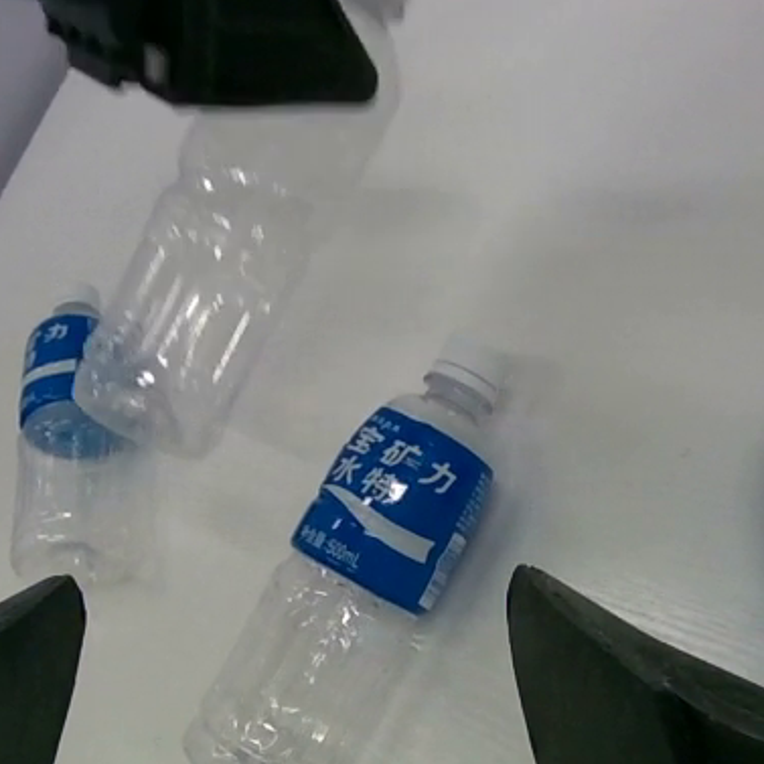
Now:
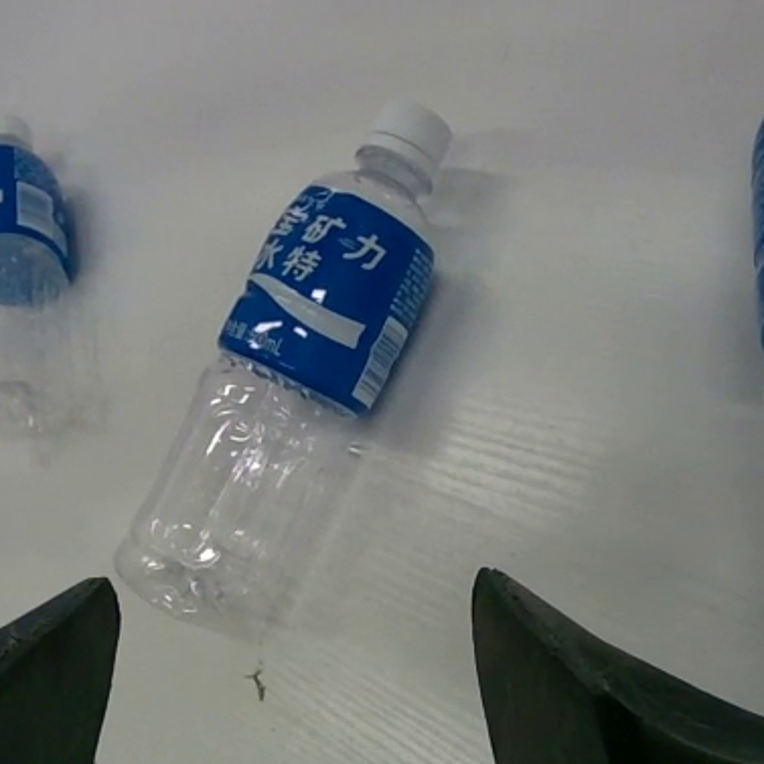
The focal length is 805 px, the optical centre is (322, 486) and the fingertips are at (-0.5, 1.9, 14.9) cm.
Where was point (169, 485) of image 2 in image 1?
[238, 670]
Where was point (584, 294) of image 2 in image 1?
[632, 518]
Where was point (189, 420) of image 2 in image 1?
[259, 611]
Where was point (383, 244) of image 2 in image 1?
[454, 471]
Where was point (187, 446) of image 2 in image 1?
[254, 632]
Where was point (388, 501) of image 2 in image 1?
[442, 692]
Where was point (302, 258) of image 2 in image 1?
[381, 479]
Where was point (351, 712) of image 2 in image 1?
out of view
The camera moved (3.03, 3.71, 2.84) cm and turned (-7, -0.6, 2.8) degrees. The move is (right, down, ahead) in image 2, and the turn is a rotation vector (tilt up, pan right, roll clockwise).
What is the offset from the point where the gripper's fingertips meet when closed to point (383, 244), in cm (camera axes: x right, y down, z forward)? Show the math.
Same point in image 1: (454, 471)
Lens distortion: small
With the camera's turn undone = (454, 471) rotated by (7, 0.6, -2.8) degrees = (461, 365)
Shift in y = 365 − 244 = 121 px
Pixels from centre = 365 − 486 = -121 px
Depth = (focal length × move down − pixels from centre × move ahead) / shift = (805 × 3.71 − (-121) × 2.84) / 121 = (2986.55 − (-343.64)) / 121 = 3330.19 / 121 = 27.5 cm
Right of the camera = (x − centre x) × depth / focal length = (383 − 322) × 27.5 / 805 = 2.1 cm
Down from the camera = (y − centre y) × depth / focal length = (244 − 486) × 27.5 / 805 = -8.3 cm
From the fingertips = (right, down, depth) − fingertips = (2.1, -8.3, 27.5) − (-0.5, 1.9, 14.9) = (2.6, -10.2, 12.6) cm
If I closed now, would that point be between the fingertips? no
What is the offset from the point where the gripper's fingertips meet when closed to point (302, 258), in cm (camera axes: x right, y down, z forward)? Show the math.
Same point in image 1: (381, 479)
Lens distortion: small
With the camera's turn undone = (381, 479) rotated by (7, 0.6, -2.8) degrees = (387, 377)
Shift in y = 377 − 258 = 119 px
Pixels from centre = 377 − 486 = -109 px
Depth = (focal length × move down − pixels from centre × move ahead) / shift = (805 × 3.71 − (-109) × 2.84) / 119 = (2986.55 − (-309.56)) / 119 = 3296.11 / 119 = 27.7 cm
Right of the camera = (x − centre x) × depth / focal length = (302 − 322) × 27.7 / 805 = -0.7 cm
Down from the camera = (y − centre y) × depth / focal length = (258 − 486) × 27.7 / 805 = -7.8 cm
From the fingertips = (right, down, depth) − fingertips = (-0.7, -7.8, 27.7) − (-0.5, 1.9, 14.9) = (-0.2, -9.7, 12.8) cm
If I closed now, would that point be between the fingertips? no
